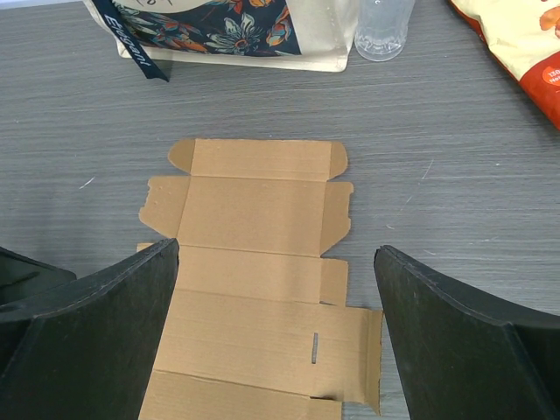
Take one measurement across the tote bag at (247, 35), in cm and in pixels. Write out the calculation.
Actual span ≈ 28.7 cm
Edge pixels: (114, 35), (353, 35)
Span in pixels = 353 - 114 = 239 px
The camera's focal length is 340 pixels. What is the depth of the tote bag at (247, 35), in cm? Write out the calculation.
Depth = focal length · actual span / span in pixels = 340 · 28.7 / 239 = 40.8 cm
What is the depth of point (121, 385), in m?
0.100
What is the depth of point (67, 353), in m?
0.075
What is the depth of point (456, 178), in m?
0.377
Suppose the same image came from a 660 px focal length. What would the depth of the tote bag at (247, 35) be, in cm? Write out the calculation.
Depth = focal length · actual span / span in pixels = 660 · 28.7 / 239 = 79.3 cm
